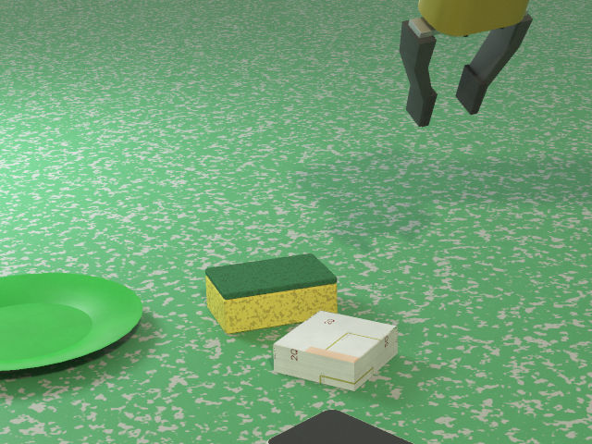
The range from the camera to the sponge at column 269, row 292 is 1.063 metres.
The spot at column 287, row 287 is at a depth of 1.067 metres.
The box at column 336, row 350 lies at roughly 0.965 metres from the camera.
In the comparison between the spot at column 299, row 7 and the spot at column 266, row 360, the closer to the camera is the spot at column 266, row 360.
A string stretched from the plate at column 18, row 322 to the spot at column 266, row 360 would measure 0.250 metres.
Along the camera's viewing axis, the plate at column 18, row 322 is 1.092 metres out.
Measured from the camera, the spot at column 509, row 200 is 1.417 metres away.
The distance from the camera to the spot at column 335, row 63 minus the distance to the spot at column 346, row 185 comes out to 0.752 metres.
